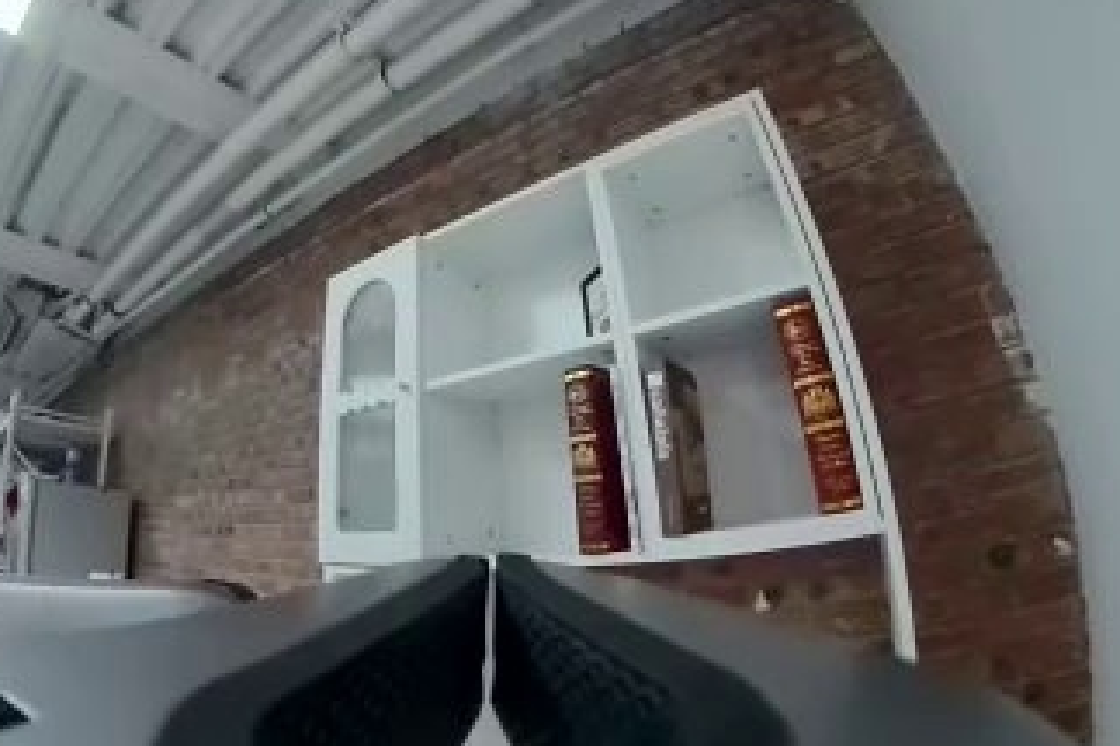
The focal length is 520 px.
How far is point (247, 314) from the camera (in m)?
2.112
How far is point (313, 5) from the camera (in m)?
1.565
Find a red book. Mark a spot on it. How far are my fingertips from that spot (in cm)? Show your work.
Where the fingertips would meet: at (474, 552), depth ≈ 10.7 cm
Red book: at (587, 459), depth ≈ 73.6 cm
Forward = object depth - fingertip depth = 73.6 - 10.7 = 62.9 cm
Right of the fingertips ≈ 12.3 cm
Down from the fingertips ≈ 17.0 cm
Distance = √(forward² + right² + down²) = √(62.9² + 12.3² + 17.0²) = 66.3 cm
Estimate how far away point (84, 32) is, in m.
1.378
